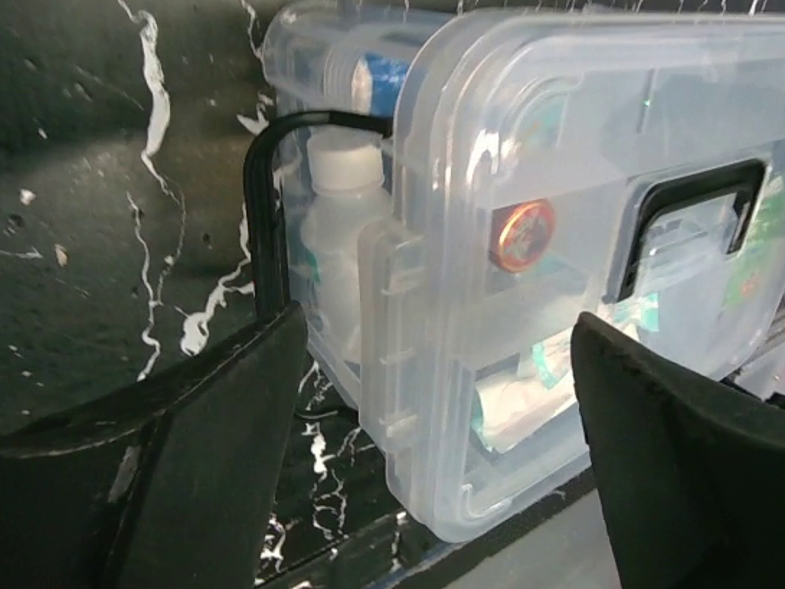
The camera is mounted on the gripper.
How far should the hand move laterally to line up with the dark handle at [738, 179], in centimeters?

10.7 right

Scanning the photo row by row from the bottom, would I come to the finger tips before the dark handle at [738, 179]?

yes

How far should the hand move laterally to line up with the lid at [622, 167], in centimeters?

5.3 right

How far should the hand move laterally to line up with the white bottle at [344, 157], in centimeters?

3.5 left

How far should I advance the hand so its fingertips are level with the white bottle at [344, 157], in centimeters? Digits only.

8.1

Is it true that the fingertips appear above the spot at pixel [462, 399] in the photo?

yes

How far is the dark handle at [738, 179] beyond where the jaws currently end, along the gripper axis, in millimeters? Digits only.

66

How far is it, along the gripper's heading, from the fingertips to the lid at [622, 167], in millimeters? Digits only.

40

